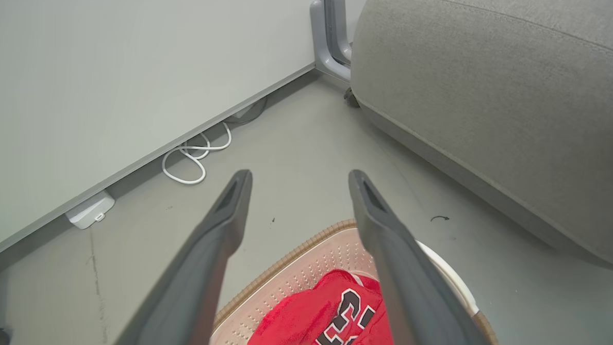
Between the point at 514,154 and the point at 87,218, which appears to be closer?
the point at 514,154

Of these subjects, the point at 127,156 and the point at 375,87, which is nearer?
the point at 375,87

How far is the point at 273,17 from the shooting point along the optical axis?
0.576m

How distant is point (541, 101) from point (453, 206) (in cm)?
26.9

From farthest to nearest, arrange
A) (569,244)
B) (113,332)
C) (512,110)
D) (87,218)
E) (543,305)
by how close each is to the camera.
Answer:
1. (87,218)
2. (113,332)
3. (543,305)
4. (569,244)
5. (512,110)

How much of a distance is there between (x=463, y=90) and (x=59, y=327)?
31.46 inches

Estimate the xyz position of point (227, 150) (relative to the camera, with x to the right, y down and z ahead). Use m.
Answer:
(-0.211, -0.059, 0.674)

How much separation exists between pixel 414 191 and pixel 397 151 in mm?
111

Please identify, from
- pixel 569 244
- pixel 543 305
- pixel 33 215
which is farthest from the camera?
pixel 33 215

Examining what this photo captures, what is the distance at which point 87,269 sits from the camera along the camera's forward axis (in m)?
0.521

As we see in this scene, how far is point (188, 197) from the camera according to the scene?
1.968 ft

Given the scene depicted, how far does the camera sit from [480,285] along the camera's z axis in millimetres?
407

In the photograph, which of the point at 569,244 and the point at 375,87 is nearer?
the point at 569,244

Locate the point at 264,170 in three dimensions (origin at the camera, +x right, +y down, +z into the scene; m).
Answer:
(-0.102, -0.006, 0.618)

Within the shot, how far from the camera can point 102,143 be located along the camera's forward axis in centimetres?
51.2

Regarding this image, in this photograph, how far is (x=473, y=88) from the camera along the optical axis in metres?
0.323

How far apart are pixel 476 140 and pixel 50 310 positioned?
2.699 feet

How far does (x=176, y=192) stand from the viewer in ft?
2.009

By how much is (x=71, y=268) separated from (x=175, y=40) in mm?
527

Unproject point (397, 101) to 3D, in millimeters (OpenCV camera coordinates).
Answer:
(165, -129, 446)

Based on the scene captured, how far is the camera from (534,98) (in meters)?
0.271

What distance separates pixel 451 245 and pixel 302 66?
58.6cm

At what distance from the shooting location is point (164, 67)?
0.498 m
